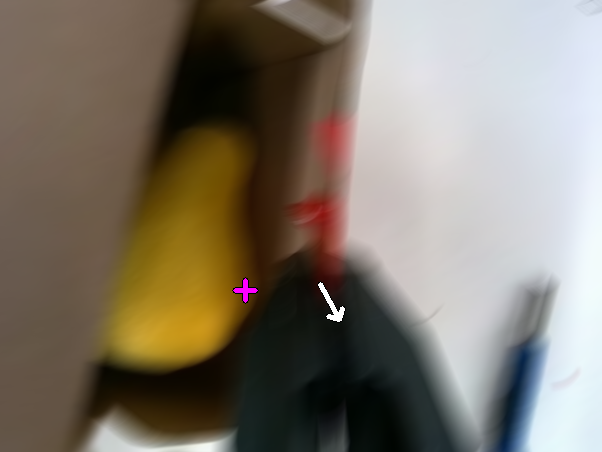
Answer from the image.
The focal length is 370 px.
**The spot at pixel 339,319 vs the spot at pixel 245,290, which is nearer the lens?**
the spot at pixel 339,319

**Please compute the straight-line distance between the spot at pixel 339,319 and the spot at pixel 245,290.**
65 millimeters

